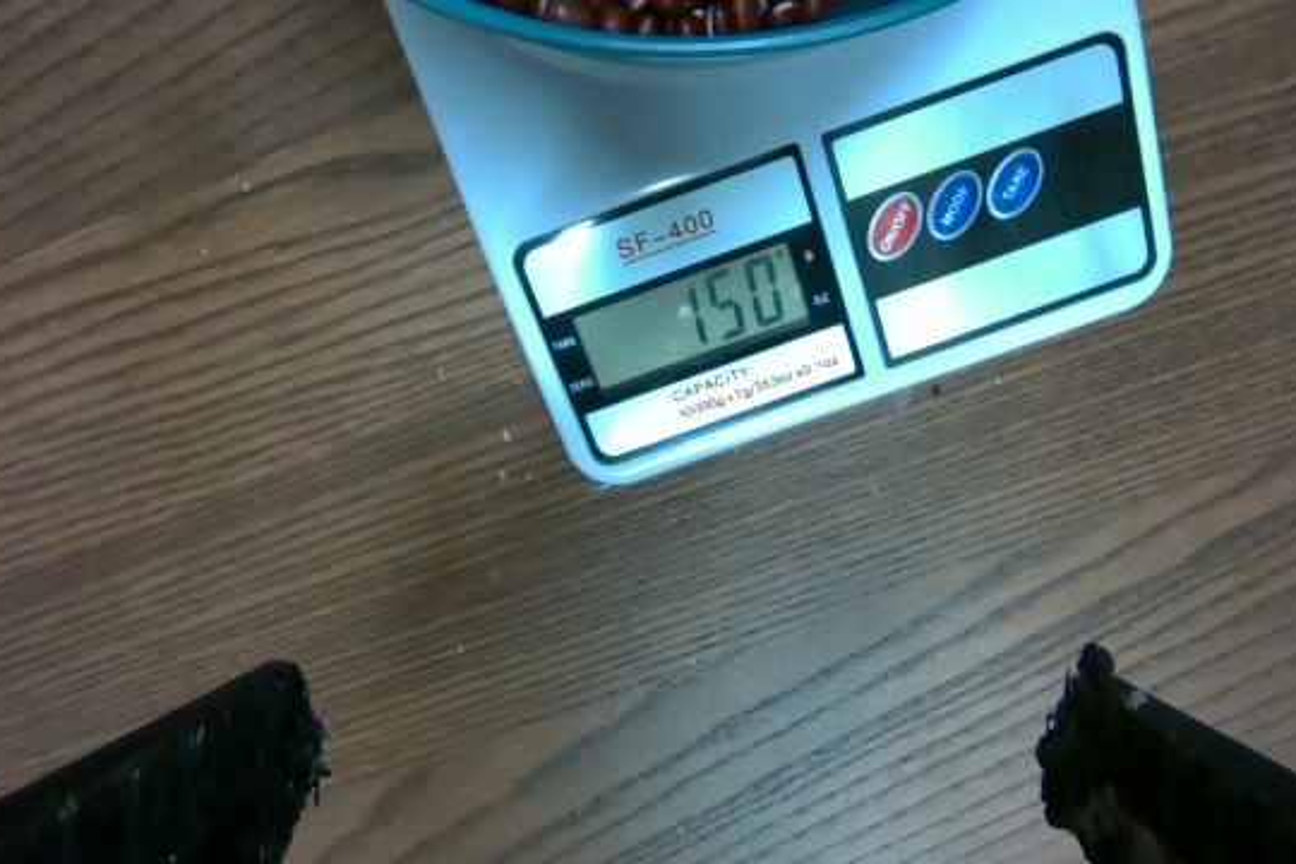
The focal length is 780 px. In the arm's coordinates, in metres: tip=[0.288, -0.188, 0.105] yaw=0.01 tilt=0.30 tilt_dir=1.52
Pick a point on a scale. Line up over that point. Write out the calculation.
Scale: at (985, 202)
Spot straight below the gripper: (687, 493)
Gap right in the picture ≈ 0.067 m
Gap up in the picture ≈ 0.074 m
Picture right, in the arm's axes = (cos(yaw), sin(yaw)) = (cos(0.01), sin(0.01)) = (1.000, 0.010)
Picture up, in the arm's axes = (-sin(yaw), cos(yaw)) = (-0.010, 1.000)
Move = gap right · picture right + gap up · picture up = 0.067 · (1.000, 0.010) + 0.074 · (-0.010, 1.000) = (0.066, 0.075) m
New position = tip + move = (0.288, -0.188) + (0.066, 0.075) = (0.354, -0.113) m
Length of the move = √(0.066² + 0.075²) = 0.100 m
Already lined up (within 0.02 m)? 0.100 ≥ 0.02, so no
